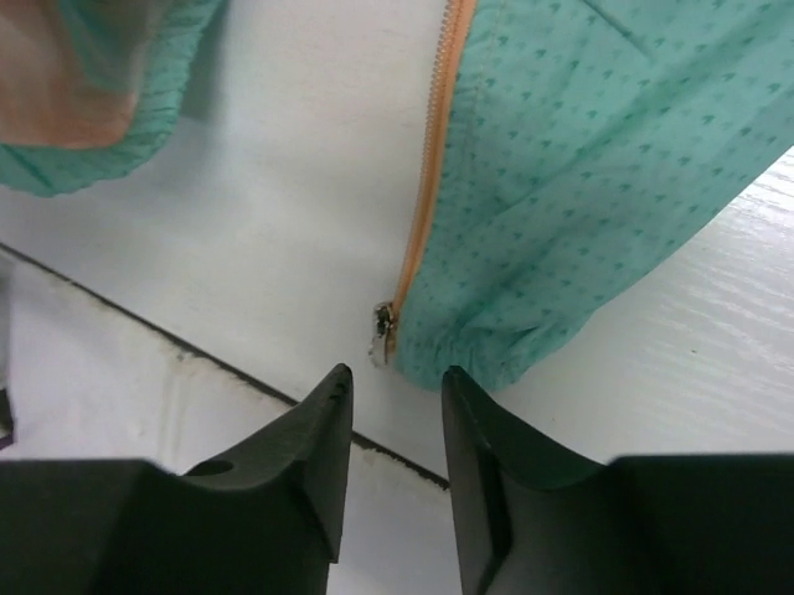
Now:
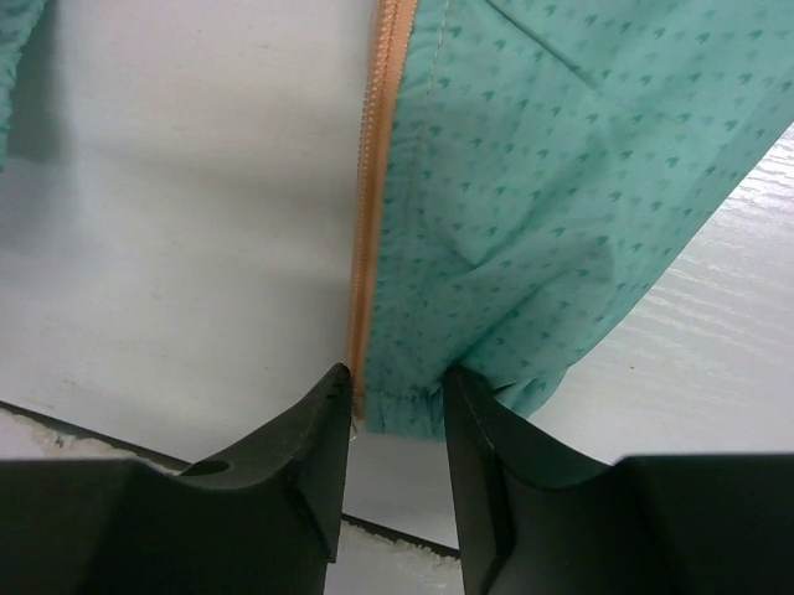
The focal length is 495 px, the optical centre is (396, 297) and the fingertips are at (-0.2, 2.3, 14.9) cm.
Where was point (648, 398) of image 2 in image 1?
[706, 384]
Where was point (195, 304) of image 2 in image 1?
[298, 250]
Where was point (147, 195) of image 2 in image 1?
[274, 154]
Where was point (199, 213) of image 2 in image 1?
[311, 171]
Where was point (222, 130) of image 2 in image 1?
[341, 101]
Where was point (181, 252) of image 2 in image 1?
[293, 204]
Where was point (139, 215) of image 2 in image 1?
[266, 170]
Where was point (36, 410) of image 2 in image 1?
[166, 329]
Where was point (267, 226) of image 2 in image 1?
[366, 185]
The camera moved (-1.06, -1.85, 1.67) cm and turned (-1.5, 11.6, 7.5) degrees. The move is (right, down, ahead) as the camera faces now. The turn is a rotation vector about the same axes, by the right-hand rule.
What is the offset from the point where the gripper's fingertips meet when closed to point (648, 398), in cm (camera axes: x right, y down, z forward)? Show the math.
In image 1: (706, 384)
Lens distortion: small
Corrected for the turn = (706, 384) rotated by (1.5, -11.6, -7.5) degrees = (587, 332)
Parallax in y = 332 - 398 = -66 px
Pixels from centre = 332 - 297 = 35 px
Depth = (focal length × move down - pixels from centre × move ahead) / parallax = (495 × (-1.85) - 35 × 1.67) / (-66) = (-915.75 - 58.45) / (-66) = -974.2 / (-66) = 14.8 cm
Right of the camera ≈ 7.7 cm
Down from the camera ≈ 3.1 cm
Offset = (right, down, depth) - fingertips = (7.7, 3.1, 14.8) - (-0.2, 2.3, 14.9) = (7.9, 0.8, -0.1) cm
Would closing now pinch that exact spot? no
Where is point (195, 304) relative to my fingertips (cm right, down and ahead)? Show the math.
In image 1: (298, 250)
Lens distortion: small
Corrected for the turn = (298, 250) rotated by (1.5, -11.6, -7.5) degrees = (181, 254)
Parallax in y = 254 - 304 = -50 px
Pixels from centre = 254 - 297 = -43 px
Depth = (focal length × move down - pixels from centre × move ahead) / parallax = (495 × (-1.85) - (-43) × 1.67) / (-50) = (-915.75 - (-71.81)) / (-50) = -843.94 / (-50) = 16.9 cm
Right of the camera = (x - centre x) × depth / focal length = (195 - 396) × 16.9 / 495 = -6.9 cm
Down from the camera = (y - centre y) × depth / focal length = (304 - 297) × 16.9 / 495 = 0.2 cm
Offset = (right, down, depth) - fingertips = (-6.9, 0.2, 16.9) - (-0.2, 2.3, 14.9) = (-6.7, -2.1, 2.0) cm
Would closing now pinch that exact spot? no
